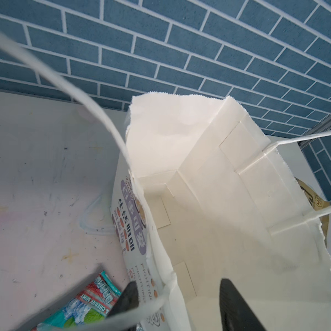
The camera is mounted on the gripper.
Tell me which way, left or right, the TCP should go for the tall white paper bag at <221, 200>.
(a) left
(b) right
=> b
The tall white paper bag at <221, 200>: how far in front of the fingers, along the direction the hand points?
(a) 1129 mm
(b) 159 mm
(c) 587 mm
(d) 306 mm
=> b
